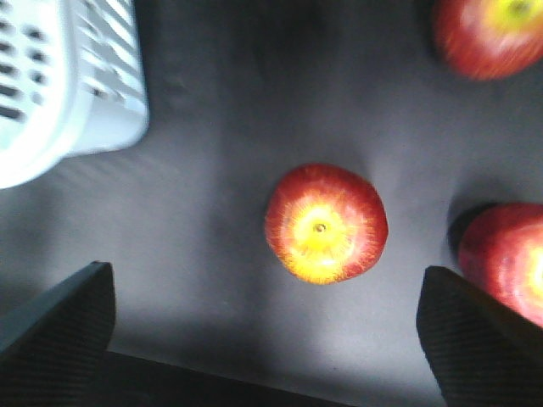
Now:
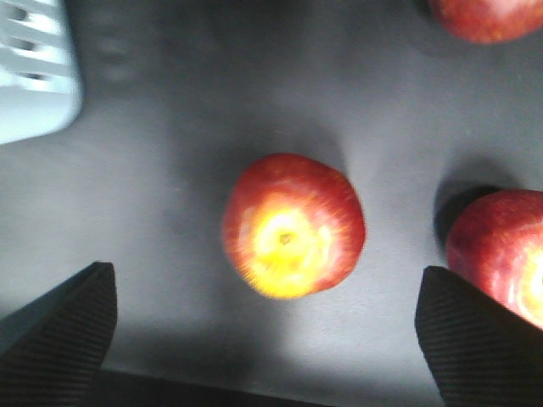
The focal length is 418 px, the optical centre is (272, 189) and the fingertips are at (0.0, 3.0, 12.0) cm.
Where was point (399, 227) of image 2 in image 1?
[416, 236]
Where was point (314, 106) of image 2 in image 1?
[343, 131]
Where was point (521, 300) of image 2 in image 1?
[524, 290]
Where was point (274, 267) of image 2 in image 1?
[310, 251]
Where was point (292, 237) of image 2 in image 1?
[326, 226]
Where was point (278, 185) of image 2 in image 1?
[314, 184]
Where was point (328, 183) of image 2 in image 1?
[356, 183]
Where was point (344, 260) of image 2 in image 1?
[369, 248]
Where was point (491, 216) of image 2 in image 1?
[497, 221]
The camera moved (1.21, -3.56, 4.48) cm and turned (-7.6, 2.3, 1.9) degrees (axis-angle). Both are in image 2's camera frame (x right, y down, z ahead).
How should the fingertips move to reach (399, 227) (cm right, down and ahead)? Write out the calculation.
Same point in image 1: (416, 236)
Lens distortion: small
Corrected for the turn = (416, 236) rotated by (7.6, -2.3, -1.9) degrees = (397, 176)
Disparity in y = 176 - 227 = -51 px
Pixels from centre = 176 - 189 = -13 px
Depth = (focal length × move down - pixels from centre × move ahead) / disparity = (418 × (-3.56) - (-13) × 4.48) / (-51) = (-1488.08 - (-58.24)) / (-51) = -1429.84 / (-51) = 28.0 cm
Right of the camera = (x - centre x) × depth / focal length = (399 - 272) × 28.0 / 418 = 8.5 cm
Down from the camera = (y - centre y) × depth / focal length = (227 - 189) × 28.0 / 418 = 2.5 cm
Offset = (right, down, depth) - fingertips = (8.5, 2.5, 28.0) - (0.0, 3.0, 12.0) = (8.5, -0.5, 16.0) cm
Between the fingers? no
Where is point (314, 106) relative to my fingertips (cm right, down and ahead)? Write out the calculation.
Same point in image 1: (343, 131)
Lens distortion: small
Corrected for the turn = (343, 131) rotated by (7.6, -2.3, -1.9) degrees = (325, 71)
Disparity in y = 71 - 106 = -35 px
Pixels from centre = 71 - 189 = -118 px
Depth = (focal length × move down - pixels from centre × move ahead) / disparity = (418 × (-3.56) - (-118) × 4.48) / (-35) = (-1488.08 - (-528.64)) / (-35) = -959.44 / (-35) = 27.4 cm
Right of the camera = (x - centre x) × depth / focal length = (314 - 272) × 27.4 / 418 = 2.8 cm
Down from the camera = (y - centre y) × depth / focal length = (106 - 189) × 27.4 / 418 = -5.4 cm
Offset = (right, down, depth) - fingertips = (2.8, -5.4, 27.4) - (0.0, 3.0, 12.0) = (2.8, -8.4, 15.4) cm
Between the fingers? no
